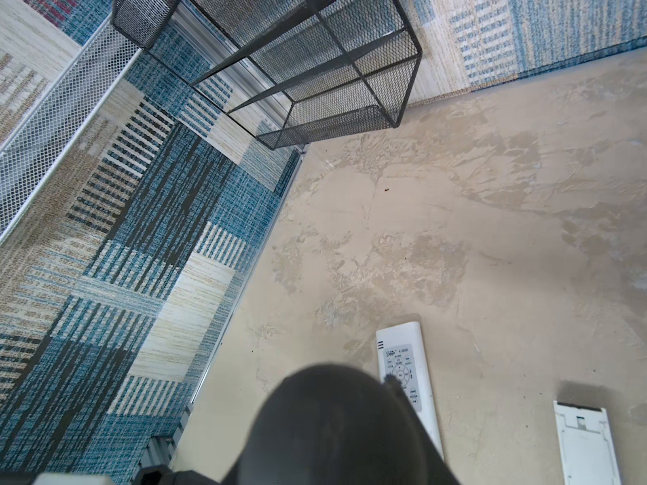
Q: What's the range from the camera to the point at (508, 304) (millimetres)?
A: Around 260 millimetres
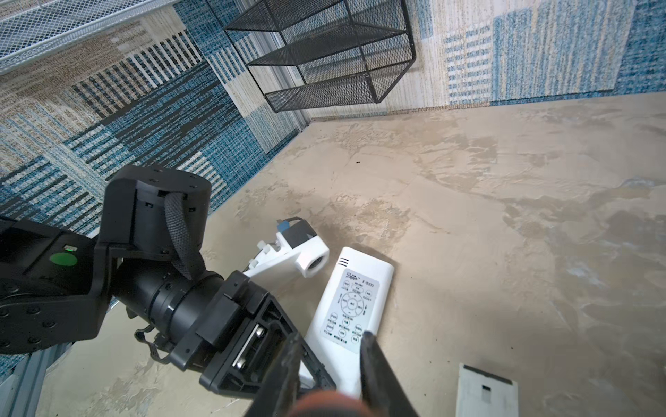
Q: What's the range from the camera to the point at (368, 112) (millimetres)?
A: Around 548 millimetres
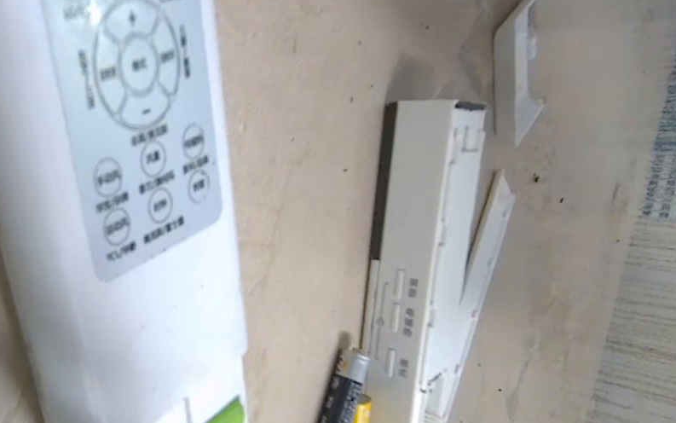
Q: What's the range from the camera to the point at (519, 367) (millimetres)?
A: Around 440 millimetres
